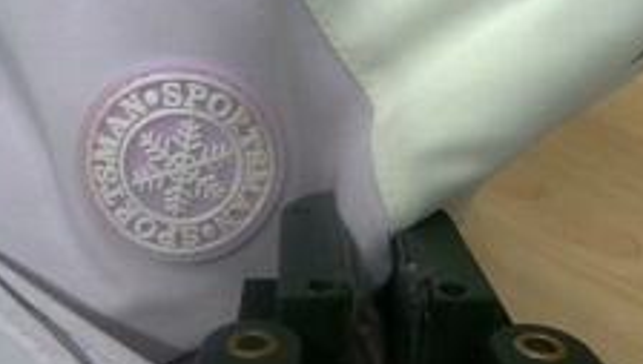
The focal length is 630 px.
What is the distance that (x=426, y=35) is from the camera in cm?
9.0

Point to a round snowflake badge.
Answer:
(179,161)

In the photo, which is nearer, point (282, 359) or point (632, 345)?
point (282, 359)

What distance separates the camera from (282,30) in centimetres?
8.6

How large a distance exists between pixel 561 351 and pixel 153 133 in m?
0.06

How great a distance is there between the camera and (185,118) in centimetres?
8.4

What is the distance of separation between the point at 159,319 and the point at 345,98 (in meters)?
0.04

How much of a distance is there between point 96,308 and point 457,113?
0.193 ft

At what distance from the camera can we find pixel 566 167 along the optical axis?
267 mm

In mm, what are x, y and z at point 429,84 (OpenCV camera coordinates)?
(15, -14, 91)

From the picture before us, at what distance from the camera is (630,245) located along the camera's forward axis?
0.24 meters

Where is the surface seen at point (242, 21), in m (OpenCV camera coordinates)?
(-0.011, -0.021, 0.084)

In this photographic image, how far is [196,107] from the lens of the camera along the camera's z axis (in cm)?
8.4

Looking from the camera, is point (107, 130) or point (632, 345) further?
point (632, 345)

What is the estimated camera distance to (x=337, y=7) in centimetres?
8.8

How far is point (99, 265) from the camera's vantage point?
8.7 cm

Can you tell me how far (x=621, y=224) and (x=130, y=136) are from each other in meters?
0.22

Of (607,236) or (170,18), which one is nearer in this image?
(170,18)
